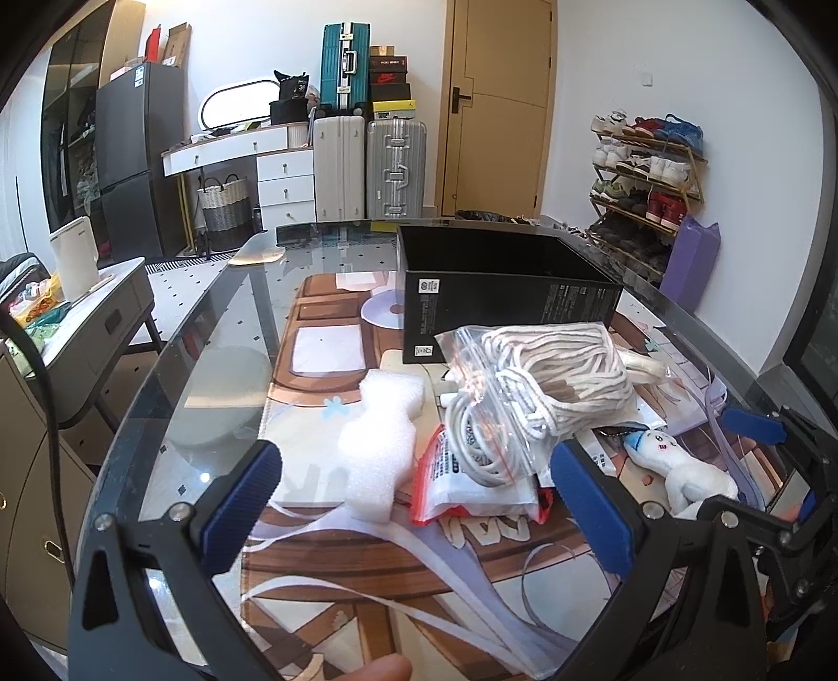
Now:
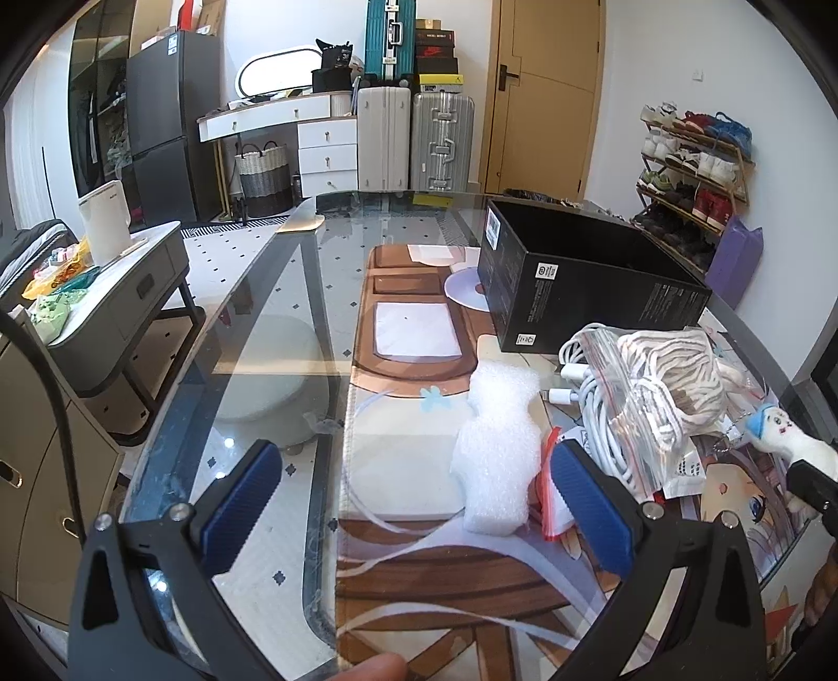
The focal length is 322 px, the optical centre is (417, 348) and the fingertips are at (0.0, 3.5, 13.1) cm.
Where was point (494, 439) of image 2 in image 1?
[370, 436]
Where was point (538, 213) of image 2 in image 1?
[440, 235]
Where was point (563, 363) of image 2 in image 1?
[449, 367]
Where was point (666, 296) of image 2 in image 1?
[567, 296]
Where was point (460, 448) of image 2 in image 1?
[338, 444]
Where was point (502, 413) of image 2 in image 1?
[380, 414]
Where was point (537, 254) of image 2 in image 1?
[418, 272]
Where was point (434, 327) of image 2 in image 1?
[345, 346]
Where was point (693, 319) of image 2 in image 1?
[605, 315]
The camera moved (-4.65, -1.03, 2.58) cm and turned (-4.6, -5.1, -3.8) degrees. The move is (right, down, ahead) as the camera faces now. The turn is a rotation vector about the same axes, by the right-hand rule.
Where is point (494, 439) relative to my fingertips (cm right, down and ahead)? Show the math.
Same point in image 1: (370, 436)
Lens distortion: small
Without the rotation = (370, 436) rotated by (4.6, 5.1, 3.8) degrees = (395, 406)
Disparity in x = 395 - 494 = -99 px
Pixels from centre = 395 - 417 = -22 px
Depth = (focal length * move right - pixels from centre * move ahead) / disparity = (322 * (-4.65) - (-22) * 2.58) / (-99) = (-1497.3 - (-56.76)) / (-99) = -1440.54 / (-99) = 14.6 cm
Right of the camera ~ 3.6 cm
Down from the camera ~ 4.3 cm
From the fingertips = (right, down, depth) - fingertips = (3.6, 4.3, 14.6) - (0.0, 3.5, 13.1) = (3.6, 0.8, 1.5) cm
Would the fingertips close on that exact spot? maybe
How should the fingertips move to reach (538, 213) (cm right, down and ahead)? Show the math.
Same point in image 1: (440, 235)
Lens distortion: too large to triangulate
Estimated depth ~ 24.4 cm
Right of the camera ~ 10.3 cm
Down from the camera ~ -11.5 cm
From the fingertips = (right, down, depth) - fingertips = (10.3, -11.5, 24.4) - (0.0, 3.5, 13.1) = (10.3, -15.0, 11.3) cm
Would the fingertips close on that exact spot? no
